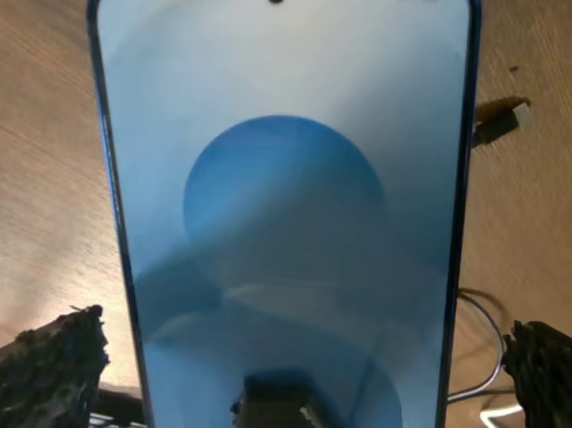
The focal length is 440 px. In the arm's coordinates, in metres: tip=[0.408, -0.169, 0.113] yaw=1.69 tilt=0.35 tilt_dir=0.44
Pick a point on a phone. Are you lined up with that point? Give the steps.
Phone: at (286, 72)
Where the gripper would land: (281, 59)
Gap right in the image ≈ -0.002 m
Gap up in the image ≈ 0.050 m (measured parallel to the ground, though from here the point appears below the landing spot)
Image right, in the arm's axes = (cos(yaw), sin(yaw)) = (cos(1.69), sin(1.69)) = (-0.119, 0.993)
Image up, in the arm's axes = (-sin(yaw), cos(yaw)) = (-0.993, -0.119)
Move = gap right × image right + gap up × image up = -0.002 × (-0.119, 0.993) + 0.050 × (-0.993, -0.119) = (-0.049, -0.008) m
Goal = tip + move = (0.408, -0.169) + (-0.049, -0.008) = (0.359, -0.177) m
Length of the move = √((-0.049)² + (-0.008)²) = 0.050 m
Lined up (within 0.02 m)? 0.050 ≥ 0.02, so no
